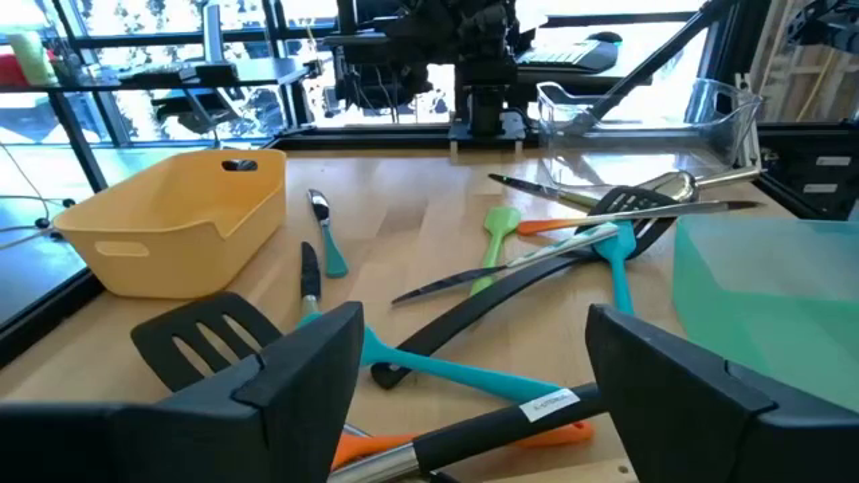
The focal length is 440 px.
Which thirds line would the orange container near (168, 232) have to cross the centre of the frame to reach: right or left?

right

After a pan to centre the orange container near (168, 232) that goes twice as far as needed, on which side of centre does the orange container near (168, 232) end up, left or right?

right

